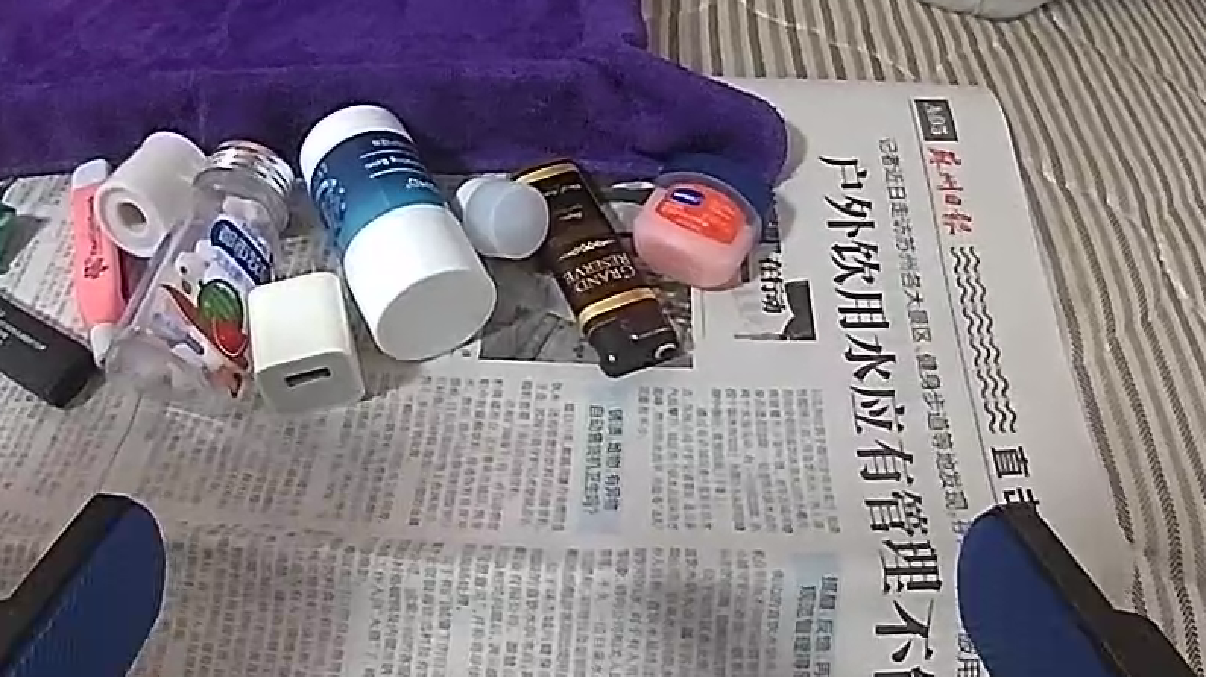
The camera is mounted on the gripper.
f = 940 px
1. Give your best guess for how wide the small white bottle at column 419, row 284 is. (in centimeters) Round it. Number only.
3
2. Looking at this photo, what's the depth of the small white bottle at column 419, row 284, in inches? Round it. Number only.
9
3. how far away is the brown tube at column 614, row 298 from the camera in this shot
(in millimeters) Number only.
262
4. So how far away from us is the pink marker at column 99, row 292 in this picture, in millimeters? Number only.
264
